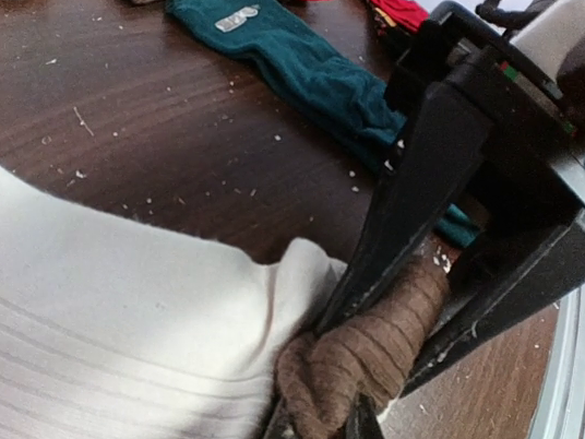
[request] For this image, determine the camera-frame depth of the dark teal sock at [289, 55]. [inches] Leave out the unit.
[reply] 7.7
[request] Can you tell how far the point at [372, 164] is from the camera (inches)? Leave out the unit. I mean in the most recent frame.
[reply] 7.4
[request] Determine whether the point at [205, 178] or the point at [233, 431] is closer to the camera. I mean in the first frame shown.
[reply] point at [233, 431]
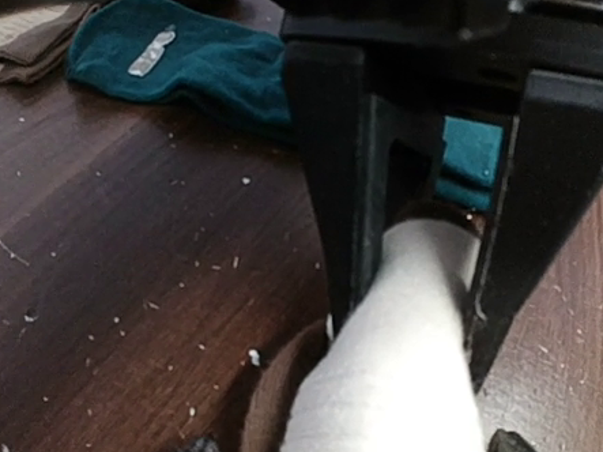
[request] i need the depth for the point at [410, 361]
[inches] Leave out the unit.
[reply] 3.1
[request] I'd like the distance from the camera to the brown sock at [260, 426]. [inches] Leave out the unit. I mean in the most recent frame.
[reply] 4.2
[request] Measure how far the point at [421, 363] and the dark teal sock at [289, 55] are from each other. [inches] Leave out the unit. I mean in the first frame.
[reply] 6.8
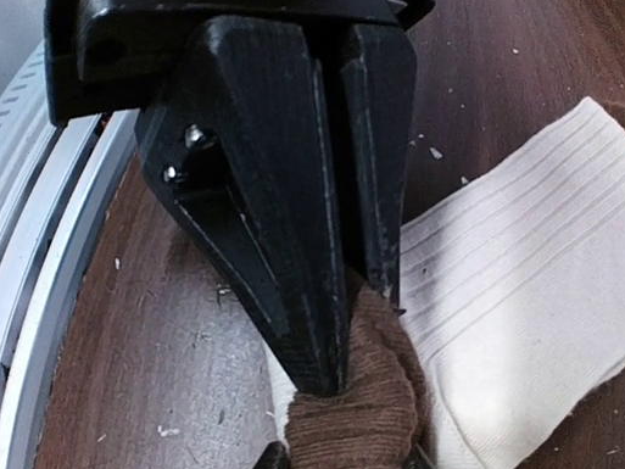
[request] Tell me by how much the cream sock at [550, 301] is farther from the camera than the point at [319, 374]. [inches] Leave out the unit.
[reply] 1.0
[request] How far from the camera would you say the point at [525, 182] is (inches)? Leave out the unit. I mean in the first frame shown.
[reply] 3.5
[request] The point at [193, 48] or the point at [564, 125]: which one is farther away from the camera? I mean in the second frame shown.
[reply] point at [193, 48]
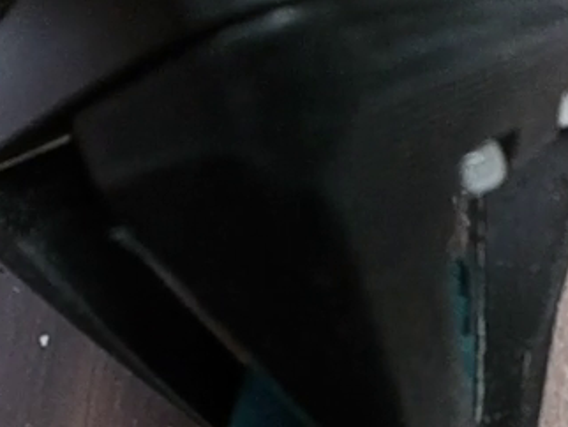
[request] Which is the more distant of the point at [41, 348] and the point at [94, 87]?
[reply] point at [41, 348]
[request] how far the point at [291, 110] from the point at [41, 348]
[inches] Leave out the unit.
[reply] 5.2
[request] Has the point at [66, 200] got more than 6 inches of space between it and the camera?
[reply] nope
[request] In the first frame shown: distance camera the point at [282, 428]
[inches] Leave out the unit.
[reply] 2.9
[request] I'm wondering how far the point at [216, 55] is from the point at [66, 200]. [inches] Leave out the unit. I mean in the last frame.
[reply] 1.8
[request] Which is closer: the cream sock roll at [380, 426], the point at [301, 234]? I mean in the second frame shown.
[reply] cream sock roll at [380, 426]
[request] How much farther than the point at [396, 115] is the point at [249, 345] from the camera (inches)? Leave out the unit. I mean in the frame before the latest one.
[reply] 1.4
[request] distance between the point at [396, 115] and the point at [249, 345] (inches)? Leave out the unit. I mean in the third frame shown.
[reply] 3.1
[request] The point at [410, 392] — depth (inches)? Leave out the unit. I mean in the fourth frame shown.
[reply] 1.7
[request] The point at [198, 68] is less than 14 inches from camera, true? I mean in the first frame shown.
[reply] yep
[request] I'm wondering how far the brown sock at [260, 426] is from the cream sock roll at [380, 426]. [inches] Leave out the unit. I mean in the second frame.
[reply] 1.8
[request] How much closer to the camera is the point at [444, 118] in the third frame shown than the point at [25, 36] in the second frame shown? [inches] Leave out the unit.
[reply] 1.9
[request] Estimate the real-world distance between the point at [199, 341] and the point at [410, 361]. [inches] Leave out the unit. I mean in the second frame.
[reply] 2.6
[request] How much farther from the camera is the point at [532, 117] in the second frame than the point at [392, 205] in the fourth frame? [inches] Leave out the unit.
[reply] 1.2
